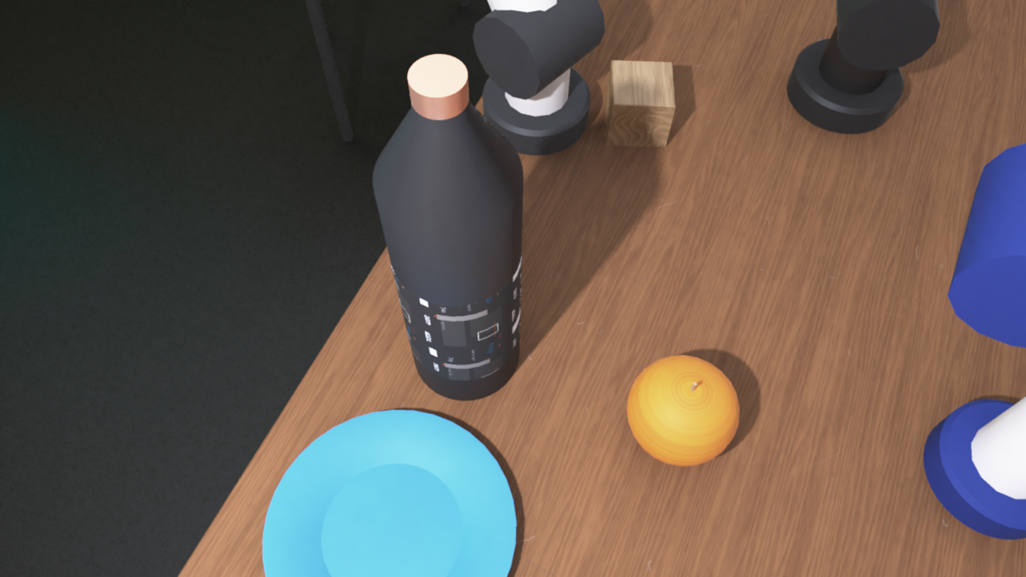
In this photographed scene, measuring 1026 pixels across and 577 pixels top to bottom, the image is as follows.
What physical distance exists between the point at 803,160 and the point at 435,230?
0.472 meters

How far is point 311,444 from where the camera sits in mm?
607

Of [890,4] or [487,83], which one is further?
[487,83]

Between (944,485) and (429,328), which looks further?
(944,485)

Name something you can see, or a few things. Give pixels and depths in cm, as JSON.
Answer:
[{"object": "bottle", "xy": [454, 233], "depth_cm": 44.1}]

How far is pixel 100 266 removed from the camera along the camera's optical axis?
5.579 ft

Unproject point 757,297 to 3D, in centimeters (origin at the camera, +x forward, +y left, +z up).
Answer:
(69.2, -21.2, -0.8)

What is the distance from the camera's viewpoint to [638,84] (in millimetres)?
743

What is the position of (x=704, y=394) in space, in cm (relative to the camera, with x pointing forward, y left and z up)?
(56.4, -13.6, -7.5)

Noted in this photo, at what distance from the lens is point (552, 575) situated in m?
0.573

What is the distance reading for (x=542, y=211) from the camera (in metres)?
0.739

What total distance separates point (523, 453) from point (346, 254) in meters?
1.176

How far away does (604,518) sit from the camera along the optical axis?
594 mm

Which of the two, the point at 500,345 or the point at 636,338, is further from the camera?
the point at 636,338

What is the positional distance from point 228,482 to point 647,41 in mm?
1095

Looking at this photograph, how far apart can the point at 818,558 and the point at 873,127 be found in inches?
16.90

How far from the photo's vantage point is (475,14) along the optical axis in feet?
6.917

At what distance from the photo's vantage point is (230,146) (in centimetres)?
187.1
